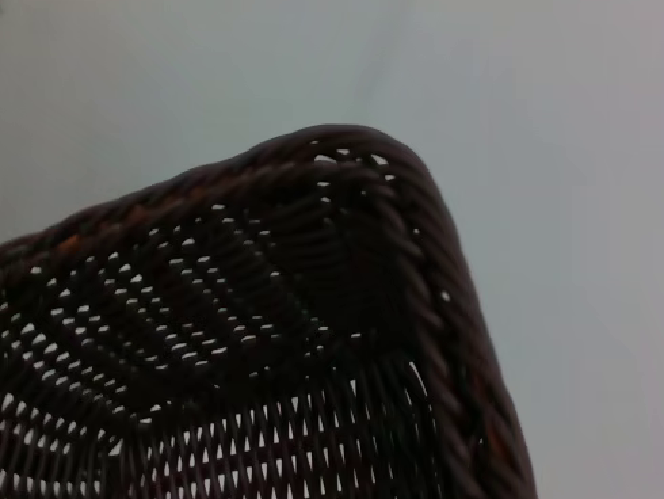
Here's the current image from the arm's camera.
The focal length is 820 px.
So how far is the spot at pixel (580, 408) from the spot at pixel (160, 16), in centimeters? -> That's roughly 41.3 centimeters.
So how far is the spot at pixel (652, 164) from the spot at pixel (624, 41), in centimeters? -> That's roughly 8.5 centimeters.
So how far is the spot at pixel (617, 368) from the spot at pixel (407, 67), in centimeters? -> That's roughly 25.6 centimeters.
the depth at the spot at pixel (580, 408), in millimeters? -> 572 millimeters from the camera.
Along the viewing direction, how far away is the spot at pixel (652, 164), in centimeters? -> Looks like 56.9 centimeters.
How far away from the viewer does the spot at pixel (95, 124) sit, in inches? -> The spot at pixel (95, 124) sits about 25.8 inches away.
